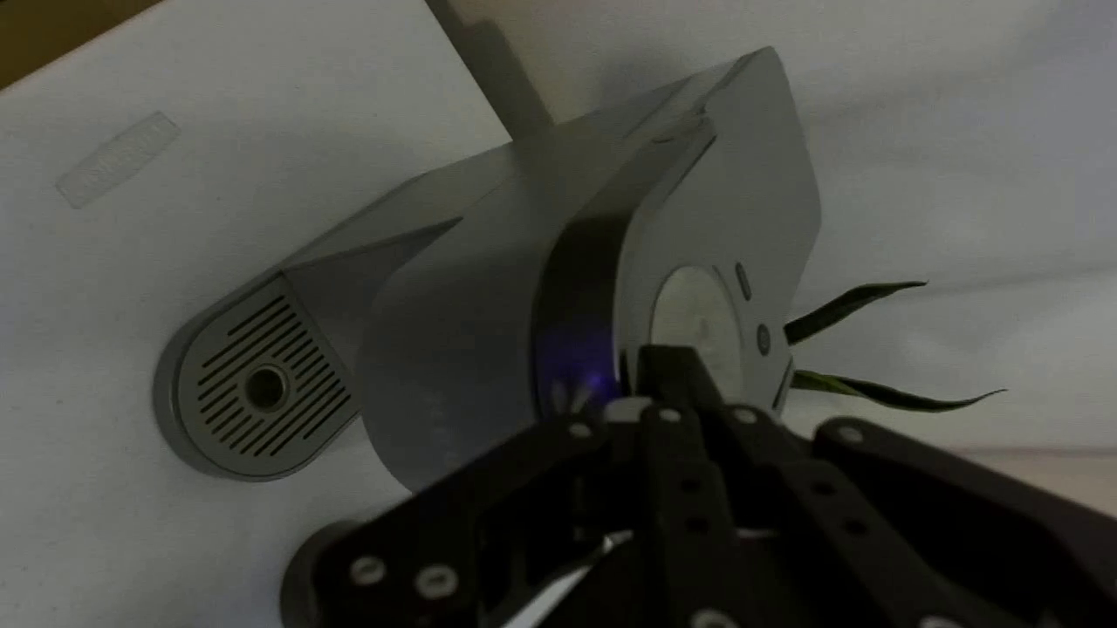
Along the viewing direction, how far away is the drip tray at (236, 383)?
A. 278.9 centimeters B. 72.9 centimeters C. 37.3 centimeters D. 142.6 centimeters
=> C
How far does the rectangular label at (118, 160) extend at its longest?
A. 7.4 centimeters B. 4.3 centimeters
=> A
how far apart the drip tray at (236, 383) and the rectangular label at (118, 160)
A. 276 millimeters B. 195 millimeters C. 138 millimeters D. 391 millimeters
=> C
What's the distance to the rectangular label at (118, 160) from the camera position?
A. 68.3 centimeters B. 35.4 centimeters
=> B
